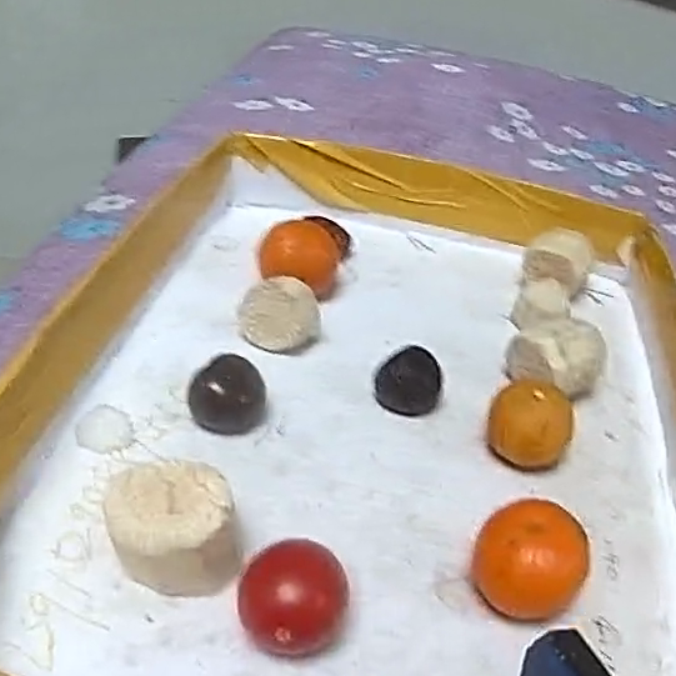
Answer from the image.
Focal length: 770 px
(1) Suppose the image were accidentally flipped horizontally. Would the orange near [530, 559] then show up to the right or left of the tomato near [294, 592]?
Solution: left
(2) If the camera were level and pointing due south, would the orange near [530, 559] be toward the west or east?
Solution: west
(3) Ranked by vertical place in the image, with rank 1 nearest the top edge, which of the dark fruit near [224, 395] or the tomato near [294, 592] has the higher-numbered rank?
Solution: the tomato
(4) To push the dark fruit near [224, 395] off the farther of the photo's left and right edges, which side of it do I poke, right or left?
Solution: left
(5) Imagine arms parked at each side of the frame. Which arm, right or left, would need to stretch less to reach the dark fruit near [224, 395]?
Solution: left
